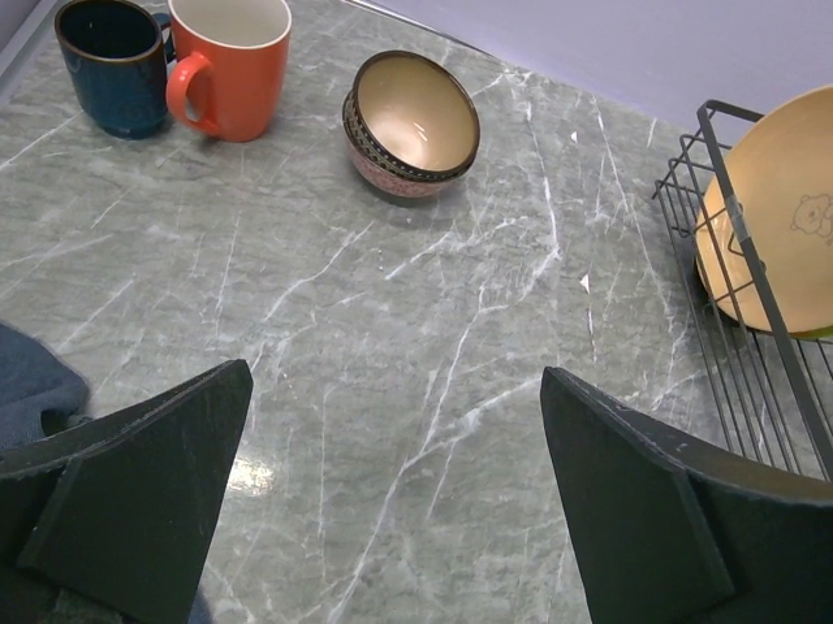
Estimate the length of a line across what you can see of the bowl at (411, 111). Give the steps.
Physical size ~ 11.5 cm
Opposite edges: (365, 62), (465, 169)
Apparent size = sqrt((465 - 365)**2 + (169 - 62)**2) = 146 px
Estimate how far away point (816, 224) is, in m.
0.418
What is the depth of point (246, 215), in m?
0.403
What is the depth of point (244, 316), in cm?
36.6
